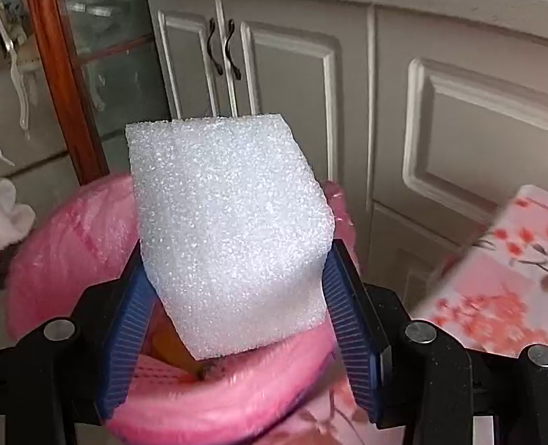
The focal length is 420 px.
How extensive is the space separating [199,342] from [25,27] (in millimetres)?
2703

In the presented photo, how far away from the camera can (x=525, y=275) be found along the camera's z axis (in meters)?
0.322

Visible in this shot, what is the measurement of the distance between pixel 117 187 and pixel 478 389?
1.123ft

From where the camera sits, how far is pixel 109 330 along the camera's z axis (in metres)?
0.081

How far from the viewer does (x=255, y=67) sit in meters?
0.789

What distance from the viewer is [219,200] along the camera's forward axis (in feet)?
0.406

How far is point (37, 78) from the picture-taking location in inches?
81.96

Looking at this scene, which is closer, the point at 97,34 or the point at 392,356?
the point at 392,356

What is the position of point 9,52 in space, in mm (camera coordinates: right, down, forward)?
(-1505, -918, 1907)

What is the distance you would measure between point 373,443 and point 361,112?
1.633 feet

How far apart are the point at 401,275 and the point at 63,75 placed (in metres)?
1.046

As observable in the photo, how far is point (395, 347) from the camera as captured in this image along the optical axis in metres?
0.081

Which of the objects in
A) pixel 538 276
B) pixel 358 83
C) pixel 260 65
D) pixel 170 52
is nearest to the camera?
pixel 538 276

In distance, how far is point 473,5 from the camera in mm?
366

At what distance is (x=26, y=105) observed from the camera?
2.148m

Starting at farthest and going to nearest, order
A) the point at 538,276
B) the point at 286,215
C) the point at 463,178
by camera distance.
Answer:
the point at 463,178 → the point at 538,276 → the point at 286,215

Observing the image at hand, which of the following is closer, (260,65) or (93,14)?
(260,65)

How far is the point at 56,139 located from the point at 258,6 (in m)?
1.796

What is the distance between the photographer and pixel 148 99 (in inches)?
53.80

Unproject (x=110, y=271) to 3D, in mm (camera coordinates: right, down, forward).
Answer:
(-153, 50, 379)

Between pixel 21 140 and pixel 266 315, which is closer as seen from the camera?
pixel 266 315

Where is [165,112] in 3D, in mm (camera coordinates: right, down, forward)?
(-388, -386, 1431)

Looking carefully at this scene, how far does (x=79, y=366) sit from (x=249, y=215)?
6.5 cm
